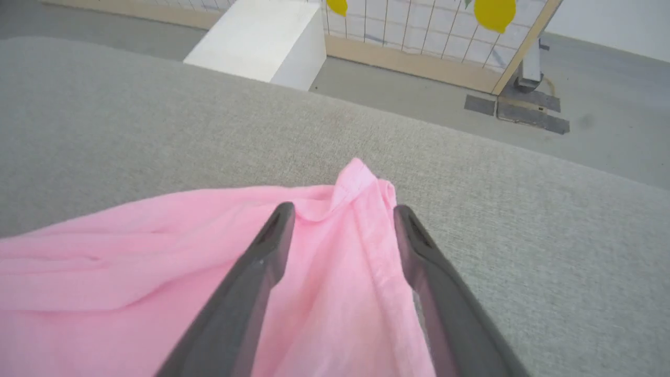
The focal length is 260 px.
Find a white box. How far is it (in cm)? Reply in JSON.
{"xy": [261, 41], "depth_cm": 56.9}
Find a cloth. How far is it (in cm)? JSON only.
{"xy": [130, 293], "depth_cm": 12.8}
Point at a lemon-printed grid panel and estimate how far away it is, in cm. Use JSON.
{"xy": [445, 31], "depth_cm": 55.7}
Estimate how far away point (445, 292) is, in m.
0.07
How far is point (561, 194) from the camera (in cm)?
16.8
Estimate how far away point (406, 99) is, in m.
0.68
